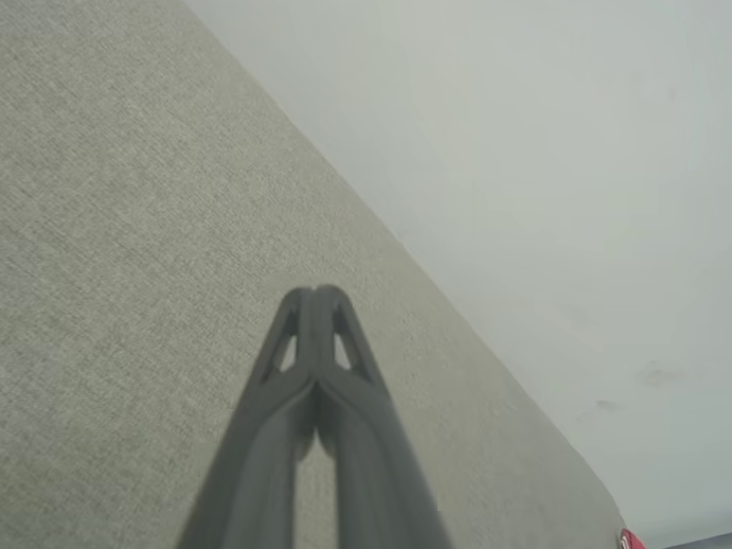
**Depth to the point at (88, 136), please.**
In this image, the depth of the point at (88, 136) is roughly 216 mm.

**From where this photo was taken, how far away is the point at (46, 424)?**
Seen from the camera, the point at (46, 424) lies at a depth of 156 mm.

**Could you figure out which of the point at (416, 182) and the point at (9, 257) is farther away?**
Between the point at (416, 182) and the point at (9, 257), the more distant from the lens is the point at (416, 182).

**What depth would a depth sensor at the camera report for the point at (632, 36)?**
Looking through the camera, the point at (632, 36) is about 523 mm away.

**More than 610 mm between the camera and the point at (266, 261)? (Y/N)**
N

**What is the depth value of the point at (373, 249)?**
The point at (373, 249) lies at roughly 378 mm from the camera.

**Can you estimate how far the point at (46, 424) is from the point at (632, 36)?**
The estimated distance from the point at (46, 424) to the point at (632, 36) is 593 mm.

